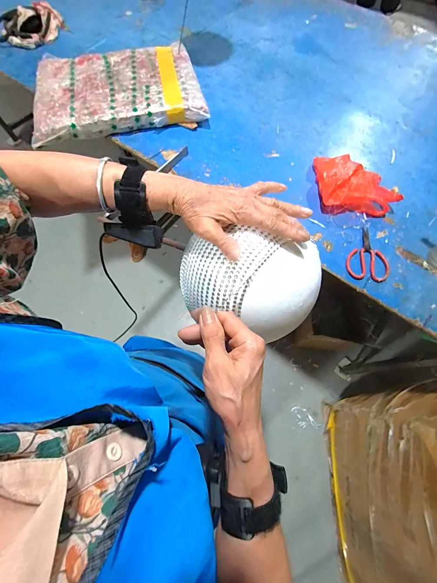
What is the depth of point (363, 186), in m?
0.722
